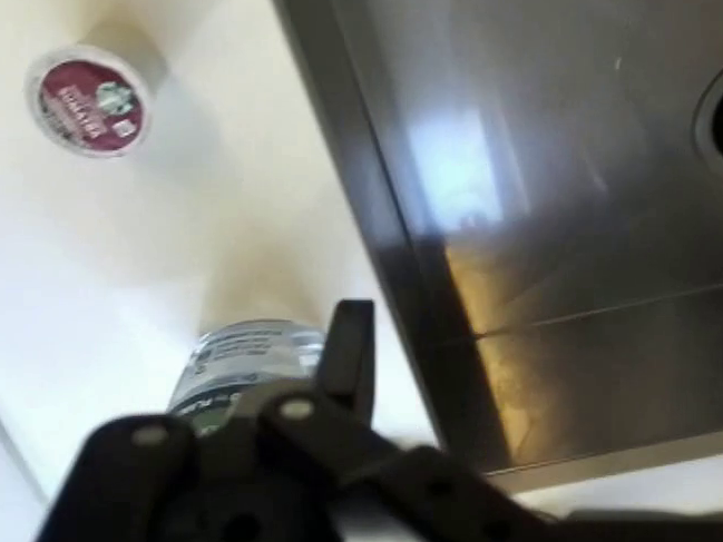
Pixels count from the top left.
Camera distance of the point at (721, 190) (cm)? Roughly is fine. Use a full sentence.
The point at (721, 190) lies at roughly 58 cm from the camera.
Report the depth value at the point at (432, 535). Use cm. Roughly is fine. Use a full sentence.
The depth of the point at (432, 535) is 8 cm.
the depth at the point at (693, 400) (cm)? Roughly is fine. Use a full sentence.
Relative to the camera, the point at (693, 400) sits at a depth of 57 cm.
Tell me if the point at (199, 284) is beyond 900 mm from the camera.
No
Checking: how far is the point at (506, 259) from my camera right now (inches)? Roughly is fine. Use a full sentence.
The depth of the point at (506, 259) is 25 in.
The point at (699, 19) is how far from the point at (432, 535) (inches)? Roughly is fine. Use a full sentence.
The real-world distance between the point at (432, 535) and the point at (699, 19) is approximately 20 in.
